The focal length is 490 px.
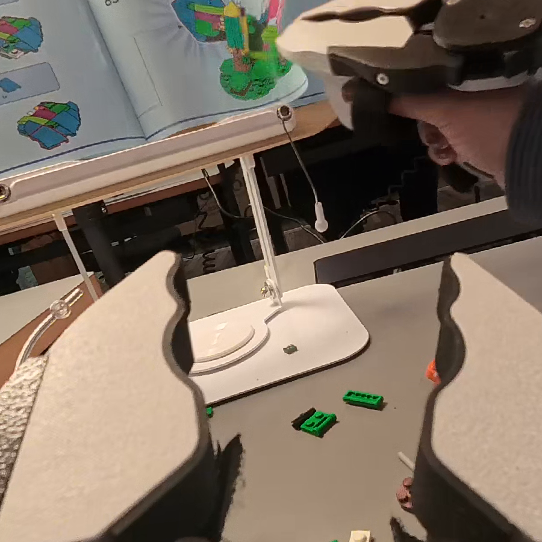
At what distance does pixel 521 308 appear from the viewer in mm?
98

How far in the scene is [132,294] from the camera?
108 mm

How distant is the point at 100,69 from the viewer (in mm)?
337

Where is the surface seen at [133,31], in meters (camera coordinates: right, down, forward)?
(-0.088, -0.159, 0.343)

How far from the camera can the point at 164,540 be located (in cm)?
6.9

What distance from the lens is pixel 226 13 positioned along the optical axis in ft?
1.200

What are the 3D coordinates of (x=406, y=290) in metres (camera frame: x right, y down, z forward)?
(0.122, 0.018, 0.413)

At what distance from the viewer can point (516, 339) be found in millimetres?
90

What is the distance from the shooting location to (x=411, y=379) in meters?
0.285

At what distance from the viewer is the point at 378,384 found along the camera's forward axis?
0.290 metres

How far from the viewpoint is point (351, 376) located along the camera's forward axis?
30.9 centimetres

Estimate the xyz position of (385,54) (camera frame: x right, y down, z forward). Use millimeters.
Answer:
(56, -100, 226)

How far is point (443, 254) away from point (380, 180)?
51.27 inches
